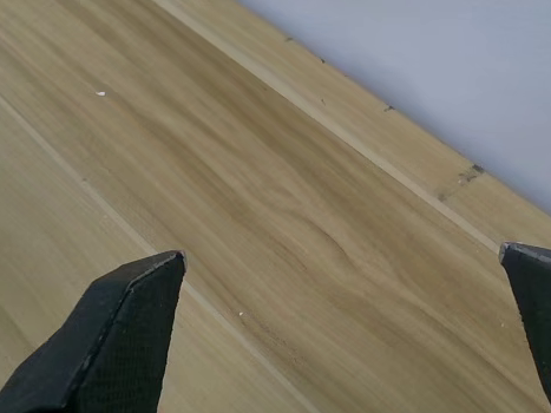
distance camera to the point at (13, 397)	60 millimeters
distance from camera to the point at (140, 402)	77 millimeters
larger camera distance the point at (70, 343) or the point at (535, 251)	the point at (535, 251)
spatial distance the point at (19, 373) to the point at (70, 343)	8 millimeters
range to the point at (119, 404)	69 millimeters
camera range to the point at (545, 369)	81 millimeters
